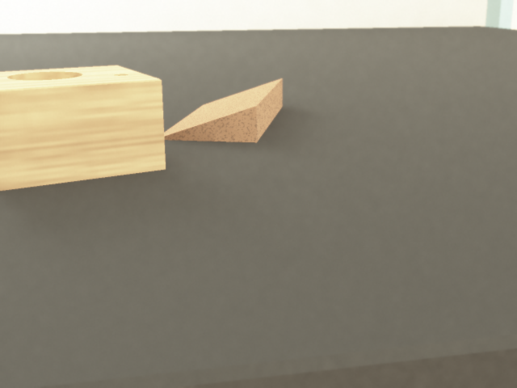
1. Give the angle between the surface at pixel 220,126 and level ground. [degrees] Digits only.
90
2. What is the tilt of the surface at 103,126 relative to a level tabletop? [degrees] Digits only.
90
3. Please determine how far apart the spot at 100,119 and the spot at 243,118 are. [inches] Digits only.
3
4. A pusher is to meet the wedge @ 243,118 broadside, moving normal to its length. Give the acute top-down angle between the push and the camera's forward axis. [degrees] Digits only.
81
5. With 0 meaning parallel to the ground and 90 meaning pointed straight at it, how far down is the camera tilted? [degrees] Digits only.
17
